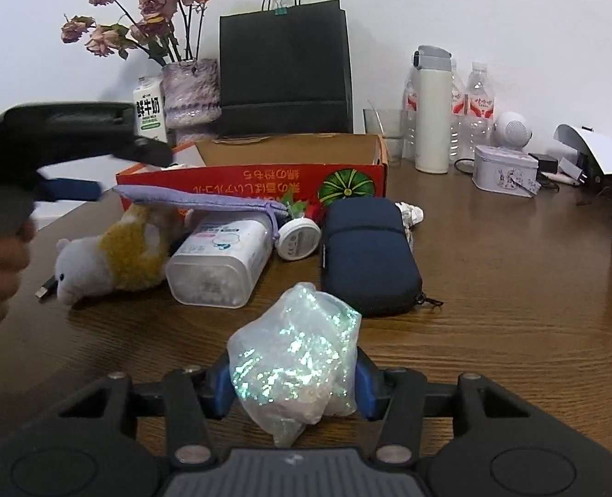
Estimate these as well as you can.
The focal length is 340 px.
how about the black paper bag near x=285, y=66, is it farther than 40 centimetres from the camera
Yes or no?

Yes

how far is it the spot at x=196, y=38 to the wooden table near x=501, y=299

Around 76.4 centimetres

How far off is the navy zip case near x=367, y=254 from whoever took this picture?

Around 24.4 centimetres

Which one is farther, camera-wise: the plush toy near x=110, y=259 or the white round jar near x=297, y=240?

The white round jar

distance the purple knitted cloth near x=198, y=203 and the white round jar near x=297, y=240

Around 8.8 centimetres

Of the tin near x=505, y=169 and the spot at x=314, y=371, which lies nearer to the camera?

The spot at x=314, y=371

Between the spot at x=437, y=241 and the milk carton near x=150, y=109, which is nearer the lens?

The spot at x=437, y=241

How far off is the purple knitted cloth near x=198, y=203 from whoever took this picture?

Around 26.2 centimetres

